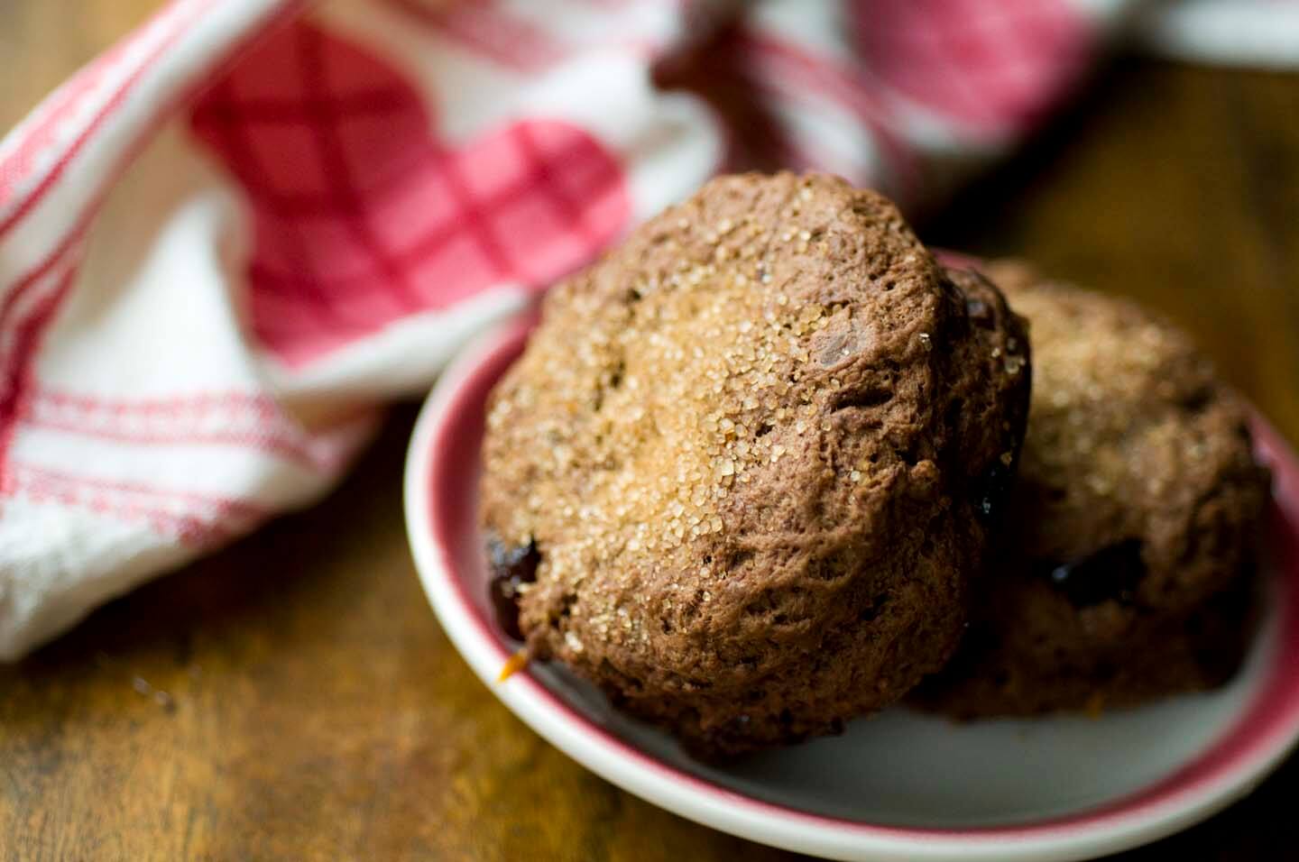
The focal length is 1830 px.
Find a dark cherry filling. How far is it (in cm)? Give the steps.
Location: (1099, 574)
Endpoints: (1051, 584), (1145, 565)
Size in pixels = sqrt((1145 - 1051)**2 + (584 - 565)**2) = 96 px
True size ~ 1.5 cm
Distance = focal length * true size / size in pixels = 1830 * 1.5 / 96 = 28.6 cm
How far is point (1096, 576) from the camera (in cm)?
29.1
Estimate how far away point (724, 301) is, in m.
0.280
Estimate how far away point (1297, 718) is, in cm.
29.1
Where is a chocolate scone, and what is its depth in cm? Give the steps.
Location: (755, 463)
Endpoints: (614, 700), (899, 217)
Size in pixels = sqrt((899 - 614)**2 + (700 - 217)**2) = 561 px
True size ~ 8.3 cm
Distance = focal length * true size / size in pixels = 1830 * 8.3 / 561 = 27.1 cm
